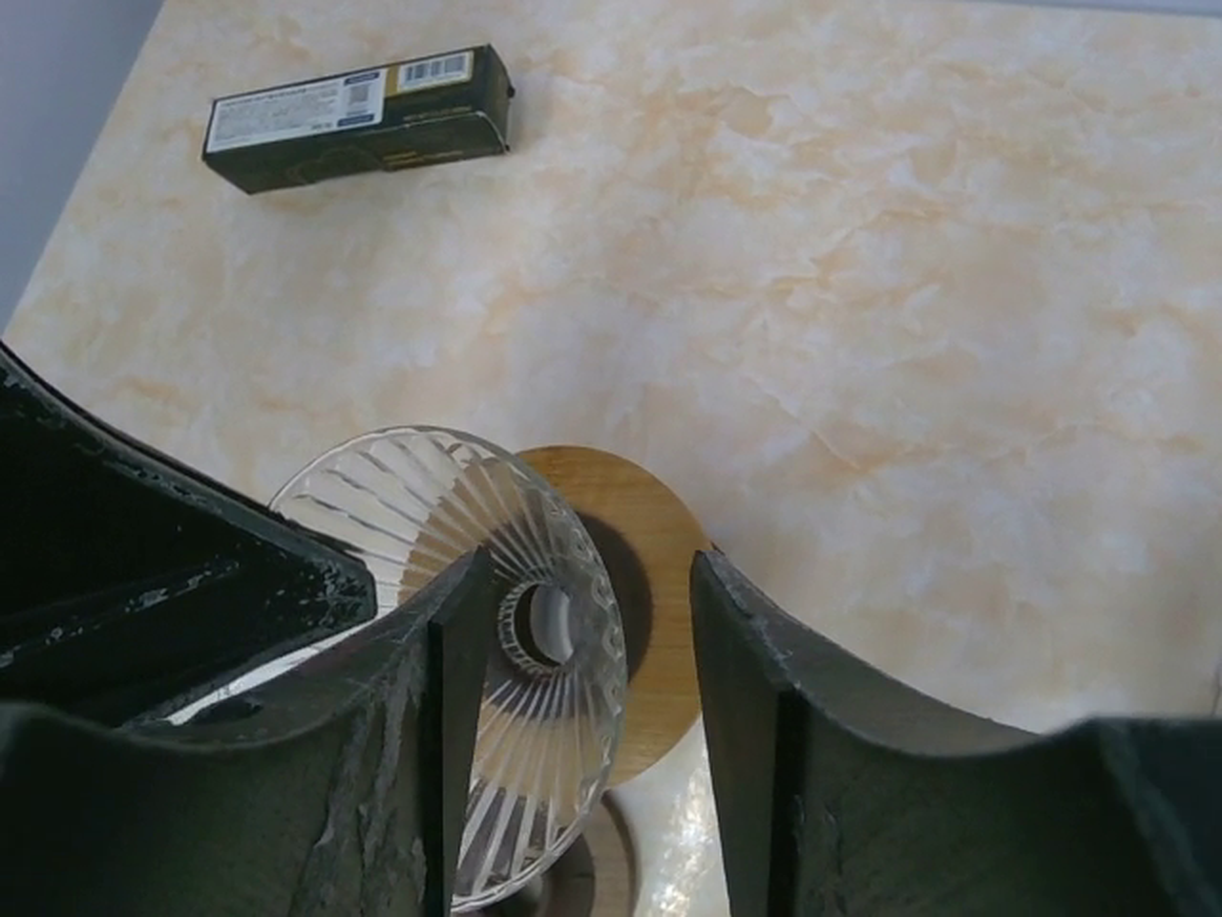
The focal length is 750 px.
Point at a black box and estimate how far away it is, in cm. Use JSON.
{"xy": [430, 109], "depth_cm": 40.5}
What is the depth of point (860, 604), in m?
0.328
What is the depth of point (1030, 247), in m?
0.344
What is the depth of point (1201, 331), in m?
0.317
